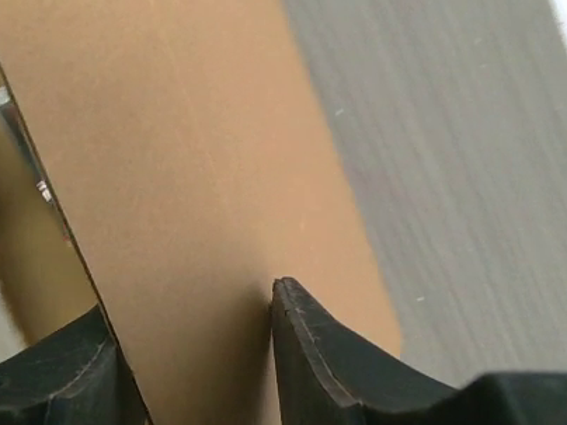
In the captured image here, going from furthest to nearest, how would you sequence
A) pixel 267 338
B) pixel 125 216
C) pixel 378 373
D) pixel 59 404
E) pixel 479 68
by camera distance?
pixel 479 68
pixel 267 338
pixel 125 216
pixel 378 373
pixel 59 404

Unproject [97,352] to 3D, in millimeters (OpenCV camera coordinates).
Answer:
(-30, 23, 86)

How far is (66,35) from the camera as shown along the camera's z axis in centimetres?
10.7

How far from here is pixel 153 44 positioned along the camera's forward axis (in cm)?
13.4

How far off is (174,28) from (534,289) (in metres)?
0.44

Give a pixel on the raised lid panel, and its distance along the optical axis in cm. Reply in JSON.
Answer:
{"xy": [152, 121], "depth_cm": 12.4}

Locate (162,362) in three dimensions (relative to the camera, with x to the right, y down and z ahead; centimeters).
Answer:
(-2.4, 2.9, 10.5)

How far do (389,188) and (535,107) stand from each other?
0.599 feet

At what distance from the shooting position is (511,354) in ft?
1.58

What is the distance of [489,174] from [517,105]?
0.07 m

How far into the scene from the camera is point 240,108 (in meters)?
0.18

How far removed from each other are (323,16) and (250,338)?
308mm

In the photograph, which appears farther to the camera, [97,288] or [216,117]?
[216,117]

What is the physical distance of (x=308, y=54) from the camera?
0.38 metres

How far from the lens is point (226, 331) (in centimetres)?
12.7

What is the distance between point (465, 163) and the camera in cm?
45.8

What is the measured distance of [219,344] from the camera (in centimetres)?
12.3

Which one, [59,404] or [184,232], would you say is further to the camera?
[184,232]
